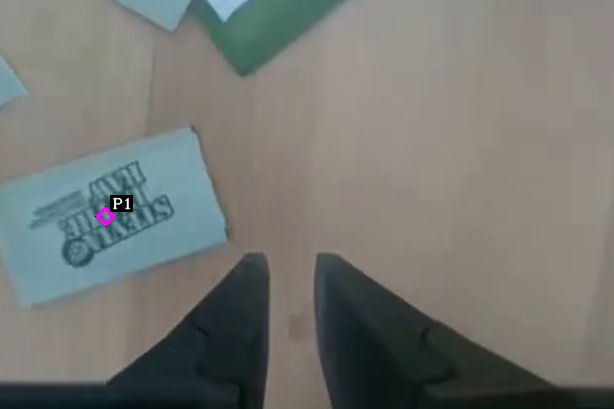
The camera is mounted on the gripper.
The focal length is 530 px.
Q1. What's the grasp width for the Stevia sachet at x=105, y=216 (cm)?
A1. 3.4 cm

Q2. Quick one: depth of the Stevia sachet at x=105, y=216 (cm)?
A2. 14.6 cm

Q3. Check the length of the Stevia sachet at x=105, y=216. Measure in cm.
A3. 6.1 cm

